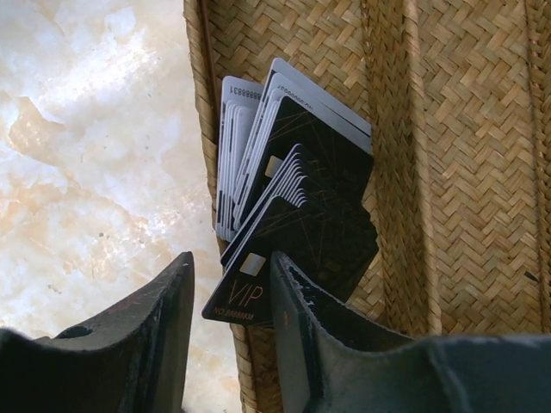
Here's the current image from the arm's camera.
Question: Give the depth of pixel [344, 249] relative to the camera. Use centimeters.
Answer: It's roughly 15.4 centimeters from the lens.

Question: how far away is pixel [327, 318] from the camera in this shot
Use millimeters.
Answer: Looks like 85 millimeters.

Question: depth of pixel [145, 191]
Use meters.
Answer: It's 0.207 meters away.

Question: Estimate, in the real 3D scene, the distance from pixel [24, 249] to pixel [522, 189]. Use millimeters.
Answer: About 283 millimeters.

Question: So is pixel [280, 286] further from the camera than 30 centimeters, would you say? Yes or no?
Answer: no

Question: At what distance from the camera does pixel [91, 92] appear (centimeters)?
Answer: Pixel [91, 92] sits about 20.0 centimeters away.

